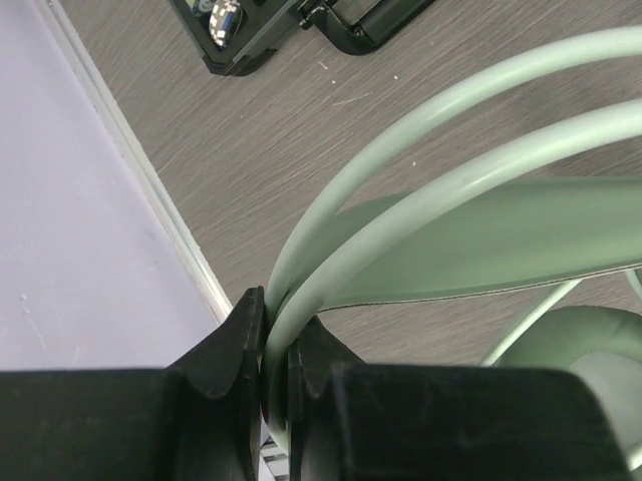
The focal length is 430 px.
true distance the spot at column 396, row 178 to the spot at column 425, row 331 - 147 mm.
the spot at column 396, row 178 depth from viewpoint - 391 mm.
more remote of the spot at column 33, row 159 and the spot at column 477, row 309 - The spot at column 33, row 159.
